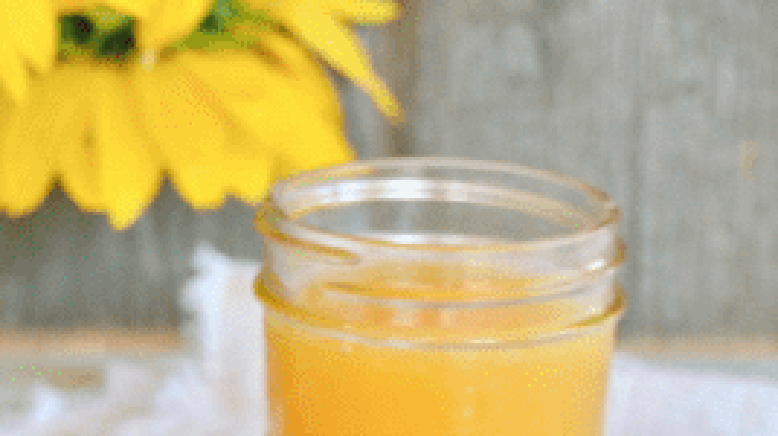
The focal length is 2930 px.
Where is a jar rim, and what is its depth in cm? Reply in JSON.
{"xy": [436, 190], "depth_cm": 61.0}
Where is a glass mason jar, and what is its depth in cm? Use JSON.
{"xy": [442, 417], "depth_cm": 56.9}
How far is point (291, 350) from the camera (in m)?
0.583
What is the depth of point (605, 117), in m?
0.808
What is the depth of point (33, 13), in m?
0.593
